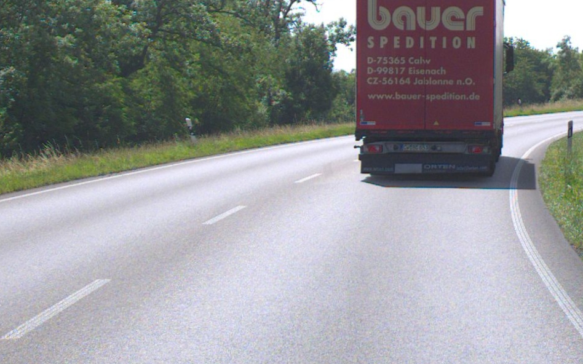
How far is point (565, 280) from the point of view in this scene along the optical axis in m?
17.8

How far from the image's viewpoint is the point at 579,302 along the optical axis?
15.9 m

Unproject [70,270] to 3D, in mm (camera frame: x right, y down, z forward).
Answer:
(-1930, 772, 18548)

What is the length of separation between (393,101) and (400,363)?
83.4 feet

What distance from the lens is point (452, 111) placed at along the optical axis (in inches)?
1474

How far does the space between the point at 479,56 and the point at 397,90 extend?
159cm

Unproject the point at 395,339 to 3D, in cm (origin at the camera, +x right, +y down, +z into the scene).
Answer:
(66, 99, 1342)

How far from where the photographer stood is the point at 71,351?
12871 mm

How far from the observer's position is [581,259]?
65.8 ft

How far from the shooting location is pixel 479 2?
122 feet

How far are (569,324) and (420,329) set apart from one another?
43.9 inches

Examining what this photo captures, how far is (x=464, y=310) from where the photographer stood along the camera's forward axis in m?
15.3

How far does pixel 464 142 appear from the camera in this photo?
37.6 metres

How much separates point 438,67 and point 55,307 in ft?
74.5

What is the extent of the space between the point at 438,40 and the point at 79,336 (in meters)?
24.4

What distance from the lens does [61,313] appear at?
14890mm

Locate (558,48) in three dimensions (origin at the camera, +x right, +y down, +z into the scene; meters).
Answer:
(4.74, -2.36, 37.29)

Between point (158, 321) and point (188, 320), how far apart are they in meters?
0.22
